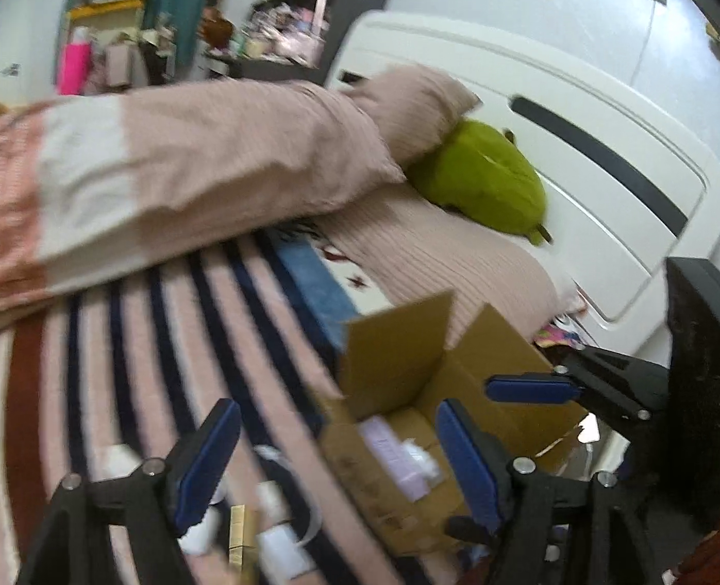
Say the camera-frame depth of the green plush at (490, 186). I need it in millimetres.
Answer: Roughly 580 mm.
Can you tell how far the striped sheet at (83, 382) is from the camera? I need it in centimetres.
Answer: 25.5 cm from the camera.
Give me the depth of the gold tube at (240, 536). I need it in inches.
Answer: The gold tube at (240, 536) sits about 8.0 in away.
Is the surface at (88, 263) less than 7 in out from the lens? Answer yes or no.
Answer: No
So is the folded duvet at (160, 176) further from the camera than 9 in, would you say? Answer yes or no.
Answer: Yes
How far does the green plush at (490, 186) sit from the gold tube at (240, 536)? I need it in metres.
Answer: Close to 0.682 m.
